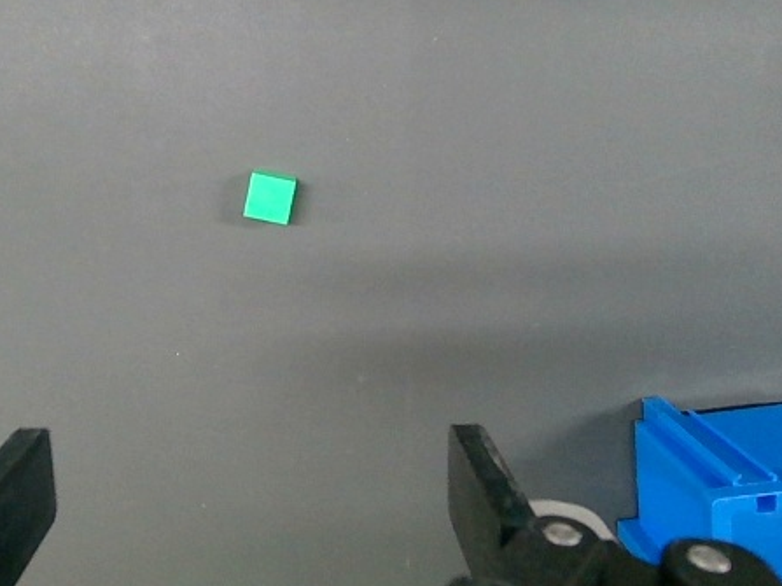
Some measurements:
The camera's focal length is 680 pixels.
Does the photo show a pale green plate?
no
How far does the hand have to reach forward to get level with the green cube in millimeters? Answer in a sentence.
Along where the gripper points, the separation between its tips and the green cube is 394 mm.
